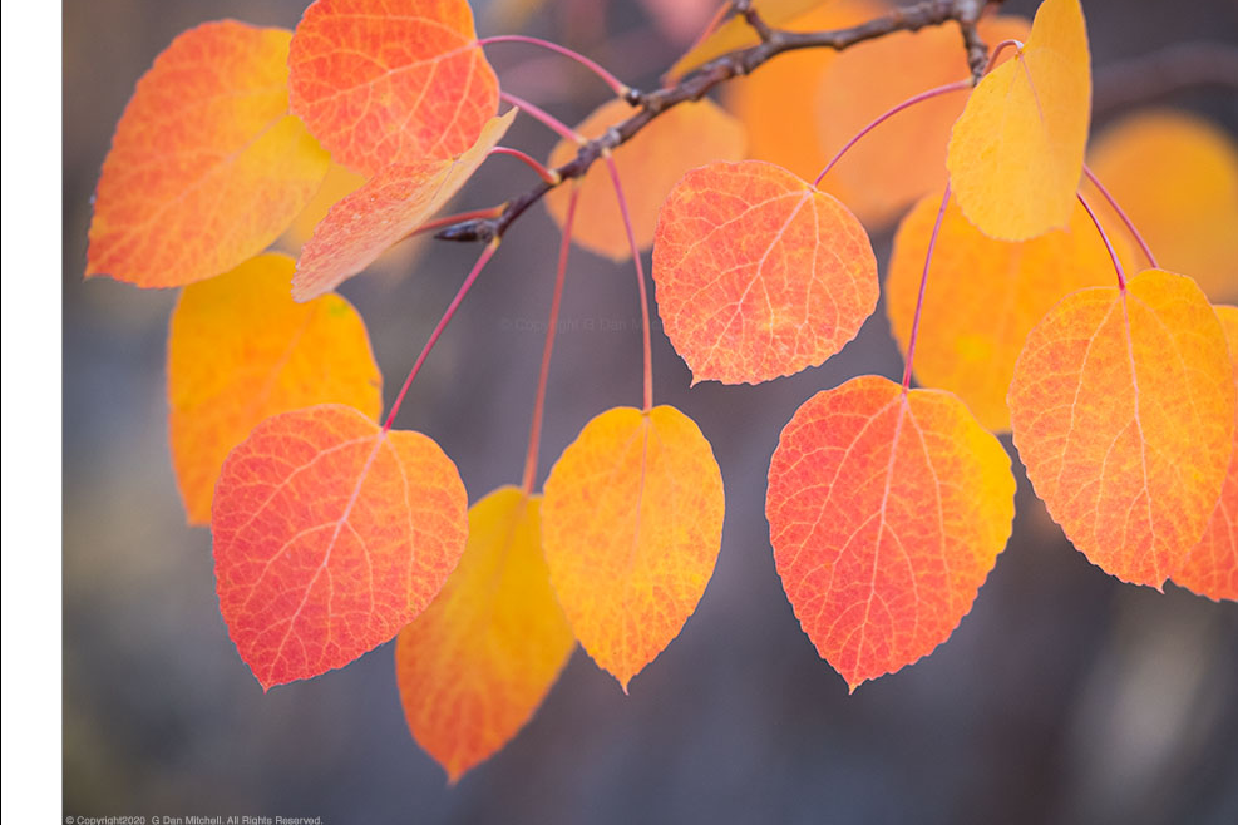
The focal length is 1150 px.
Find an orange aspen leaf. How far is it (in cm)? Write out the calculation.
Location: (1126, 420)
Opposite edges: (1126, 285), (1129, 581)
Apparent size = sqrt((1129 - 1126)**2 + (581 - 285)**2) = 296 px
Real size ~ 4.8 cm
Distance = focal length * real size / apparent size = 1150 * 4.8 / 296 = 18.6 cm
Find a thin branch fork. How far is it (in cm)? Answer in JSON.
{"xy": [780, 40], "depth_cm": 21.1}
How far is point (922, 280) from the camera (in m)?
0.206
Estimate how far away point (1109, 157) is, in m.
0.308
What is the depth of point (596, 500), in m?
0.200
